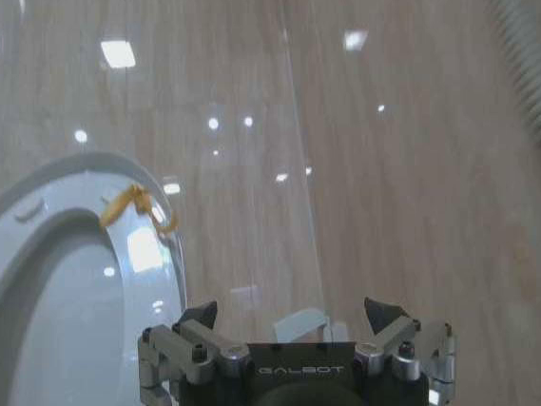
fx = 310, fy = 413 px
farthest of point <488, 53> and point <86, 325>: point <86, 325>
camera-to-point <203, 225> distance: 81.9 cm
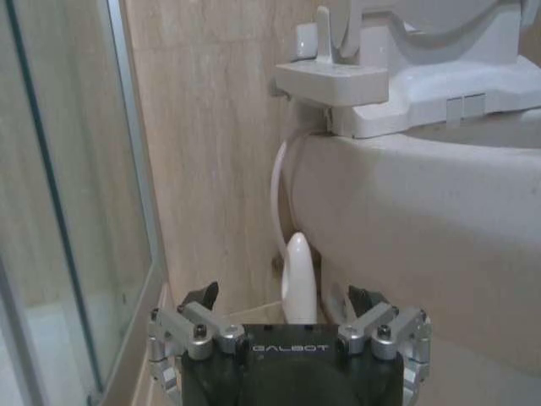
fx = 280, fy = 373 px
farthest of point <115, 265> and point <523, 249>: point <115, 265>
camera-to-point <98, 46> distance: 58.7 cm
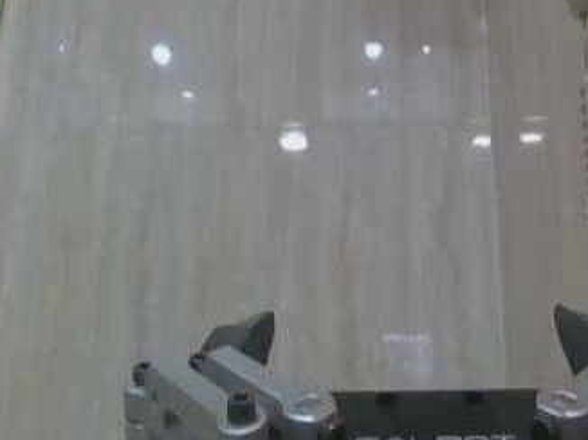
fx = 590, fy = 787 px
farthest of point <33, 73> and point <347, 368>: point <33, 73>
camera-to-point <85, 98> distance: 131.0 cm
